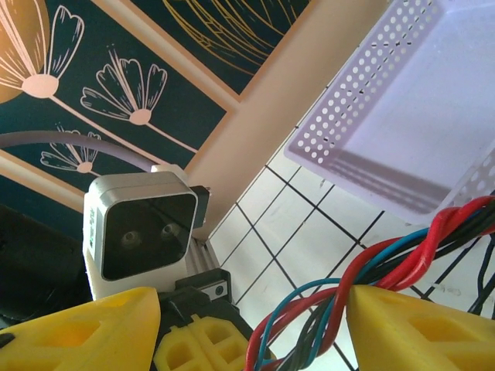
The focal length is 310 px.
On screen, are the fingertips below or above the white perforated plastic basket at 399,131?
below
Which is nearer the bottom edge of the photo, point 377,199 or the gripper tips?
the gripper tips
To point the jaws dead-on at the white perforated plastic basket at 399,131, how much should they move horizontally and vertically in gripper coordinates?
20.1cm to the right, 4.1cm down
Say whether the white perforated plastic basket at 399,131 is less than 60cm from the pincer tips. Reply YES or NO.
YES
